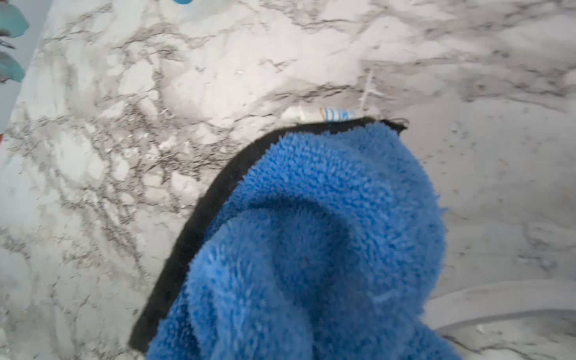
In camera coordinates, pixel (88, 178) has a depth of 28.5 centimetres.
The distance between the lens and pixel (413, 7) is 19.4 centimetres.
The estimated depth of pixel (44, 196) from the camera is 31.0 centimetres.
The real-world distance between pixel (261, 0) and pixel (88, 178) is approximately 25.4 centimetres.
